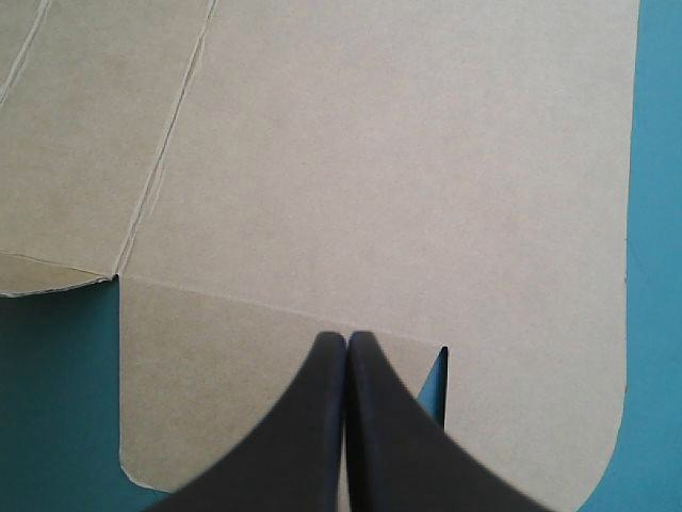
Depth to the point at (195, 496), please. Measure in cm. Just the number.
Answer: 6.1
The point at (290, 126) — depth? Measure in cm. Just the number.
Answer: 32.2
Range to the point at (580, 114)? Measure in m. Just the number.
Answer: 0.344
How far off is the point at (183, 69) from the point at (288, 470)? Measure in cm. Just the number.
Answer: 30.1
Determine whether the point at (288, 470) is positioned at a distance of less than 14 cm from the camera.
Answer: yep
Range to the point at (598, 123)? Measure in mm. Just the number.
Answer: 343
